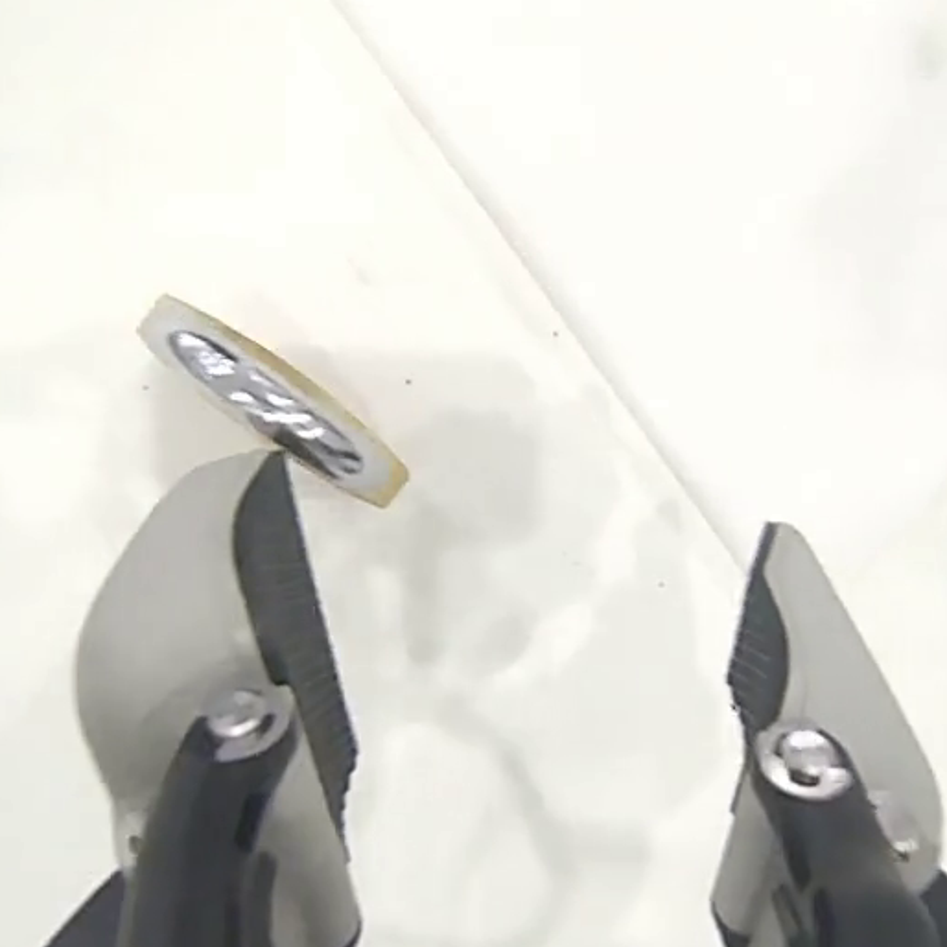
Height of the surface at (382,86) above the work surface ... 0.0 in.
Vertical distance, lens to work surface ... 6.8 in.
